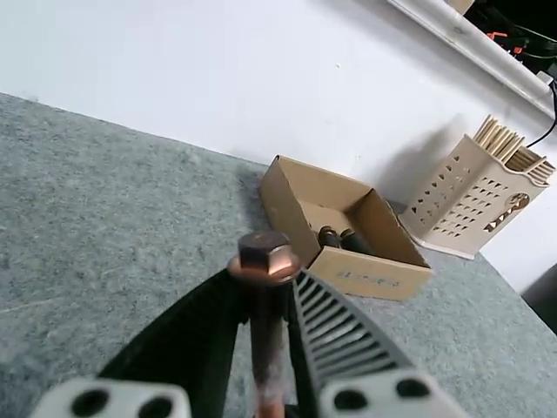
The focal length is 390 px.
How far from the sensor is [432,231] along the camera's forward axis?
1.846ft

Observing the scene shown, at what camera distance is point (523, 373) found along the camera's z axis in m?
0.44

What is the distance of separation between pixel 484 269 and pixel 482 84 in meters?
0.28

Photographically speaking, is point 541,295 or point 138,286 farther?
point 541,295

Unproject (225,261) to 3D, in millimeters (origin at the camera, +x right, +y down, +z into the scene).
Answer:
(-46, 46, 342)

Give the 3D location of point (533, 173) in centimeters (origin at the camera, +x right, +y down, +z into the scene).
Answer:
(34.5, -4.8, 53.5)

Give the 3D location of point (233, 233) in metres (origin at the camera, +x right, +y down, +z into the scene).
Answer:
(-0.044, 0.024, 0.378)

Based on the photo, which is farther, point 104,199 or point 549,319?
point 549,319

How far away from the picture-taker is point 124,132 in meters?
0.41

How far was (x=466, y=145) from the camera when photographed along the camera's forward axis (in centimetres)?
53.5

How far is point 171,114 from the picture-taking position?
0.44m

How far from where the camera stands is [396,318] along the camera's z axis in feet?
1.33

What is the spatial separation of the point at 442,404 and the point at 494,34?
59.5 centimetres

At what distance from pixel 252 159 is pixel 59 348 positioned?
0.34 metres

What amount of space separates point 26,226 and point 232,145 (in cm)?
26.5

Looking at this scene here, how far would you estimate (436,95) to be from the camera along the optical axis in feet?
1.78

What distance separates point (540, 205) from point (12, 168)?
2.891ft

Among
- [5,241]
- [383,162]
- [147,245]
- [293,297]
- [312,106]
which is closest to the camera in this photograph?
[293,297]

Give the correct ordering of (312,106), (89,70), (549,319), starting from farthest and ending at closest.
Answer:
(549,319) > (312,106) > (89,70)

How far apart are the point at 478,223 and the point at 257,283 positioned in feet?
1.79

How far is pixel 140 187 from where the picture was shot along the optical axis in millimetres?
362

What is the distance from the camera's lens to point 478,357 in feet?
1.38

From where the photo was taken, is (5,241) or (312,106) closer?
(5,241)
